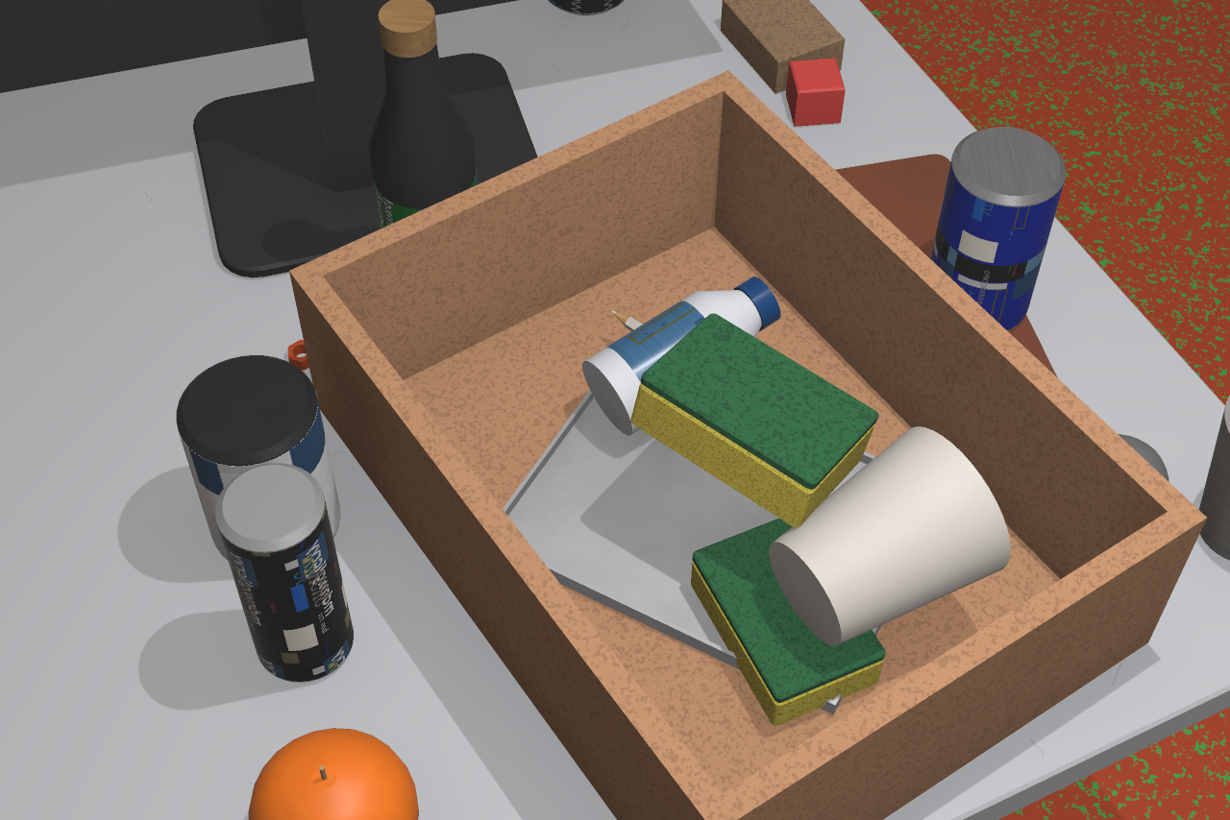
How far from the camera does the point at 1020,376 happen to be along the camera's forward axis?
92.5cm

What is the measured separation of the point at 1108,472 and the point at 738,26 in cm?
49.4

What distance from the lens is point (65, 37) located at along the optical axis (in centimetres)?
104.1

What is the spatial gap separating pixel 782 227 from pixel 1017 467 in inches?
8.43

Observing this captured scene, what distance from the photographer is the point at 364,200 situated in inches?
45.49

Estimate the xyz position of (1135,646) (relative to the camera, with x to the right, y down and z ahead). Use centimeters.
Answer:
(28.2, 12.8, 95.0)

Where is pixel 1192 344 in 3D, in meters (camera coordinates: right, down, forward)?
(0.630, -0.072, 1.915)

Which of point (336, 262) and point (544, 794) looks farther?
point (336, 262)

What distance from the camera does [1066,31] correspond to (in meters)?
2.240

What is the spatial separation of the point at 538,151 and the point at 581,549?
33.3 centimetres

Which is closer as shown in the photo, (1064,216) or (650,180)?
(650,180)

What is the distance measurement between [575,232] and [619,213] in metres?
0.033

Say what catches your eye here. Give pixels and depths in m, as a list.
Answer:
- cup (892, 540): 0.875 m
- cube (815, 92): 1.192 m

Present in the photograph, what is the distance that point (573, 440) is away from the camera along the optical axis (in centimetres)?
103.8

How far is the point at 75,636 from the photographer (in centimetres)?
96.1

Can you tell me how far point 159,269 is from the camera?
3.711 ft

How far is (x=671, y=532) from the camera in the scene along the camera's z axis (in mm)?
997
